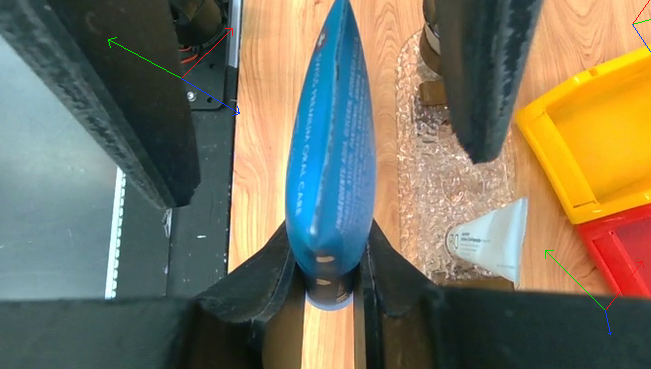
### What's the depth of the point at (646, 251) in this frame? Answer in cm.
It's 40.1 centimeters away.

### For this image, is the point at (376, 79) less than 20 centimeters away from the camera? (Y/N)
N

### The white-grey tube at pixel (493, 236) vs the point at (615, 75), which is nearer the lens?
The white-grey tube at pixel (493, 236) is nearer.

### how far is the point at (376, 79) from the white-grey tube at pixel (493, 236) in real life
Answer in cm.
approx 23.7 centimeters

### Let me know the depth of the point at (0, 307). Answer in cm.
Its depth is about 3.4 centimeters.

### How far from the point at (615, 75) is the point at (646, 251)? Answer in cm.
About 17.3 centimeters, straight-line.

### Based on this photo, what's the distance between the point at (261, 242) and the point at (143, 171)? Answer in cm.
That's roughly 38.0 centimeters.

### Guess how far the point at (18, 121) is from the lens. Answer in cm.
That's 48.2 centimeters.

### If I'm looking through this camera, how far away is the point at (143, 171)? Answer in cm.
I'd say 6.6 centimeters.

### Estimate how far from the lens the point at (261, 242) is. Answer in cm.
That's 43.9 centimeters.

